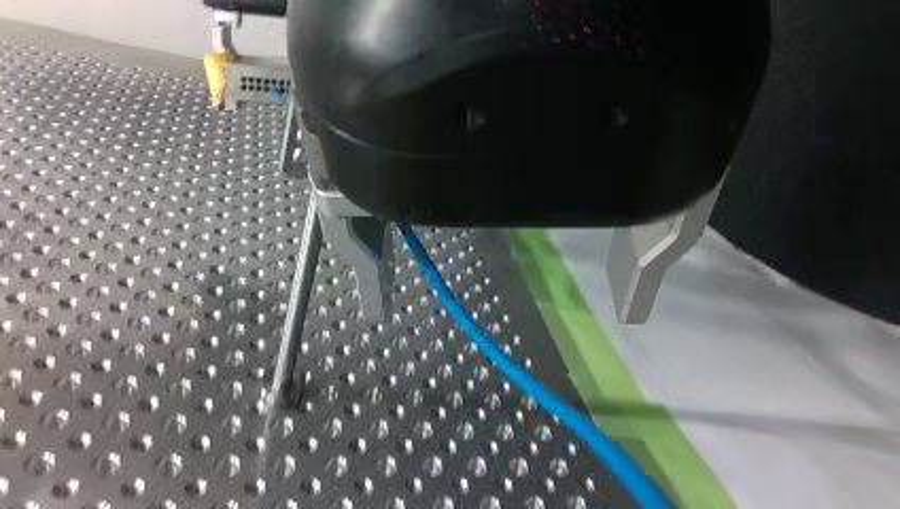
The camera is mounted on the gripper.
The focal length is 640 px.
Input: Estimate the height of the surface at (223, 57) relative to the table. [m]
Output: 0.092 m
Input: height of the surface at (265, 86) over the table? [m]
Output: 0.084 m
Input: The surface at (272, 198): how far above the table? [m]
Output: 0.000 m
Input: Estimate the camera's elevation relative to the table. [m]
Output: 0.196 m
